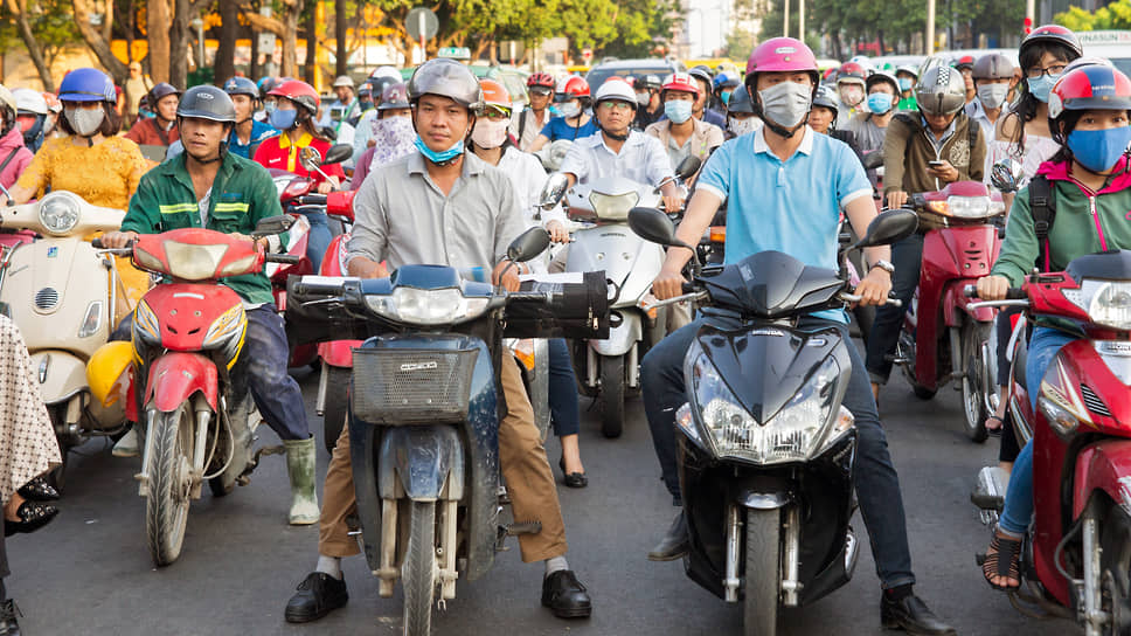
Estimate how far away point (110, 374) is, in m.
6.266
